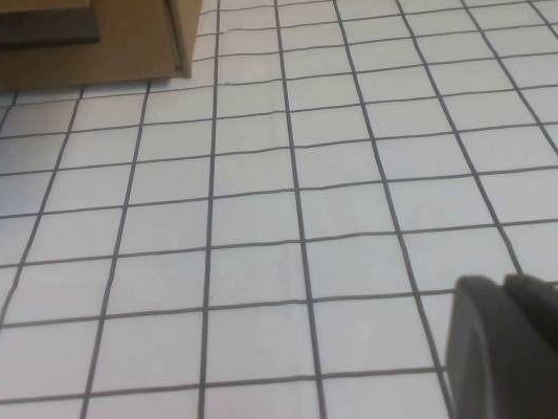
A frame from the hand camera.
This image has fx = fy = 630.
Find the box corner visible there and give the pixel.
column 135, row 18
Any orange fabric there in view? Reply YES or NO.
NO
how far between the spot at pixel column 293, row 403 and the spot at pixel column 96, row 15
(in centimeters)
~29.9 cm
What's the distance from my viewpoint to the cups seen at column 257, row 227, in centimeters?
Not in the image
